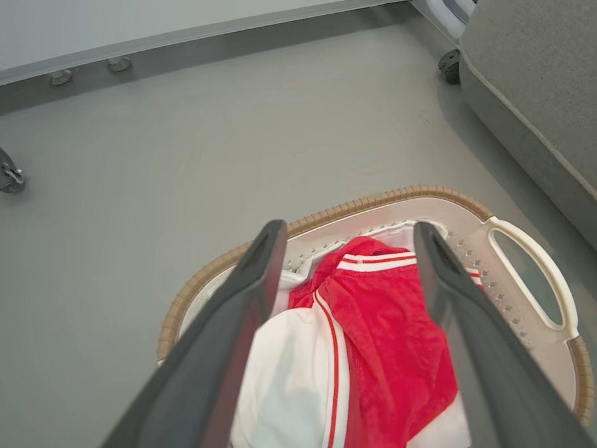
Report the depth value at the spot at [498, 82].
15.1 inches
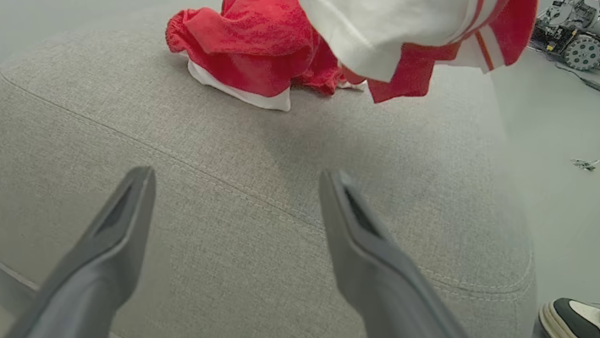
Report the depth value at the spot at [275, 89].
13.9 inches
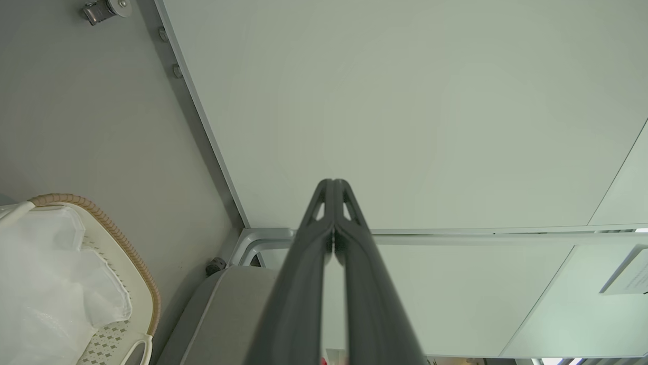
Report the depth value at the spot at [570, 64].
19.8 inches
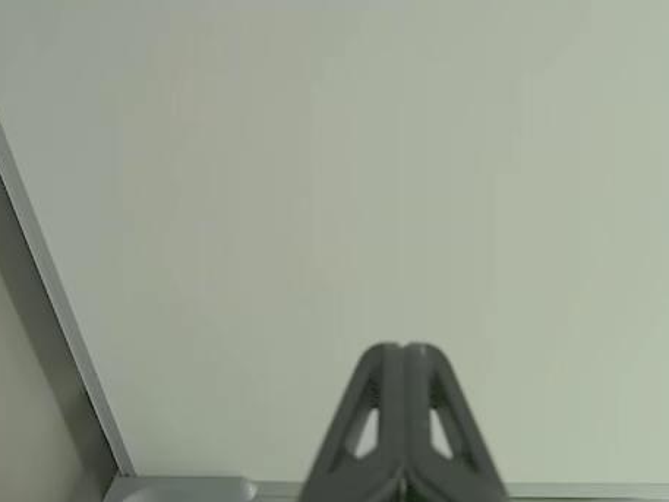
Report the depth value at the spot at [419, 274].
28.3 inches
